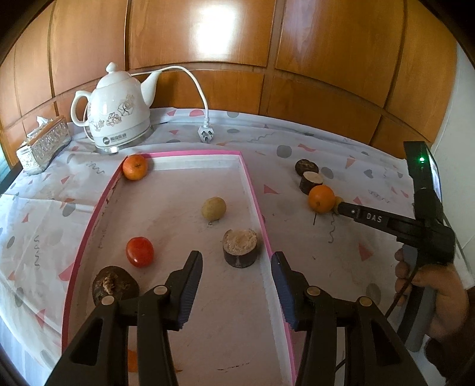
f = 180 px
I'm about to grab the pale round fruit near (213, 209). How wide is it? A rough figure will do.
~29 mm
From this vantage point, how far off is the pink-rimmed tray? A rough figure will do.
~124 mm
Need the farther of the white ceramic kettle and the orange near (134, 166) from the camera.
the white ceramic kettle
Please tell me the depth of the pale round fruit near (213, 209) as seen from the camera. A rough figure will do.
~199 mm
